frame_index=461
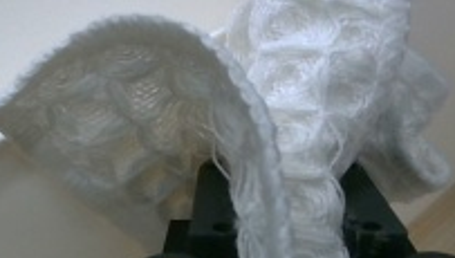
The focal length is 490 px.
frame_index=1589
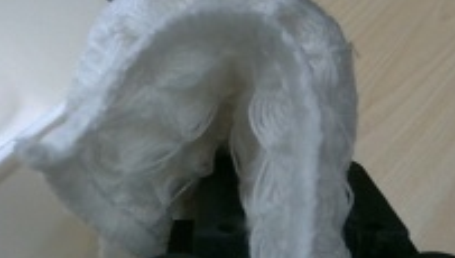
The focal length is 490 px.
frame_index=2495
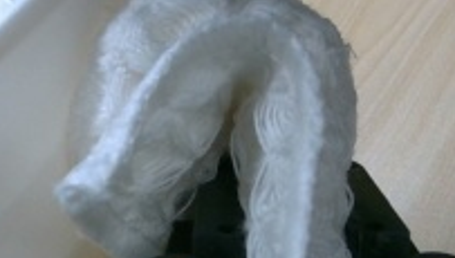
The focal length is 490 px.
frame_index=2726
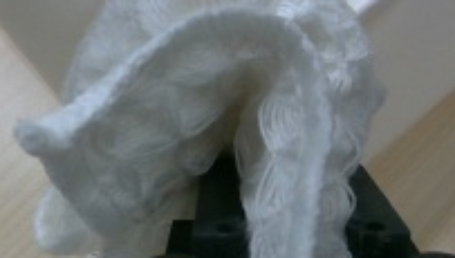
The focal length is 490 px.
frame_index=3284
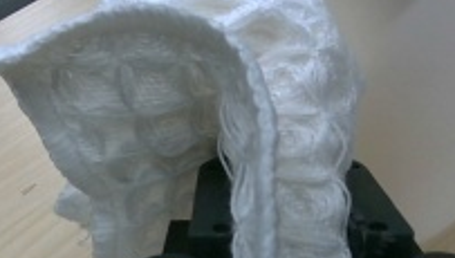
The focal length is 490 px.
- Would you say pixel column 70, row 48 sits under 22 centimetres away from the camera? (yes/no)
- Yes.
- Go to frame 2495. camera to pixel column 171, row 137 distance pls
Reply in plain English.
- That's 8.5 centimetres.
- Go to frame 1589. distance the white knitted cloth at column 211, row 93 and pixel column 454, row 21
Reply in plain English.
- Straight line: 28.2 centimetres.
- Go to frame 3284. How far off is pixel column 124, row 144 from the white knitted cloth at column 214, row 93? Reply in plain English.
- Around 2.4 centimetres.
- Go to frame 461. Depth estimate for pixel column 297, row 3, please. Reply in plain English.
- 9.9 centimetres.
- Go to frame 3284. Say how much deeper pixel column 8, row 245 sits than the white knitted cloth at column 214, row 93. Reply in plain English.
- Just about 17.7 centimetres.
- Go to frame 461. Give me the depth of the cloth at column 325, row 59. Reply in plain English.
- The camera is 9.2 centimetres from the cloth at column 325, row 59.
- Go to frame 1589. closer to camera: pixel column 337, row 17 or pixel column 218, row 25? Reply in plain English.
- That would be pixel column 218, row 25.
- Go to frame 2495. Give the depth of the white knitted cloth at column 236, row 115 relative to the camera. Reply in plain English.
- 8.7 centimetres.
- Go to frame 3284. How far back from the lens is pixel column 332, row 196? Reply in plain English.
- Roughly 7.8 centimetres.
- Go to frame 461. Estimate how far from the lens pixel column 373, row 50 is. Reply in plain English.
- 9.2 centimetres from the camera.
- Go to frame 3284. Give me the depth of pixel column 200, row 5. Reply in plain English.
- 9.3 centimetres.
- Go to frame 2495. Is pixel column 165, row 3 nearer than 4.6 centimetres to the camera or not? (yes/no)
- No.
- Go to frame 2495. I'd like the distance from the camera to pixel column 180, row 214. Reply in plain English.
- It's about 9.2 centimetres away.
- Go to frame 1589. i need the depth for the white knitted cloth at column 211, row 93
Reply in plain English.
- 8.4 centimetres, roughly.
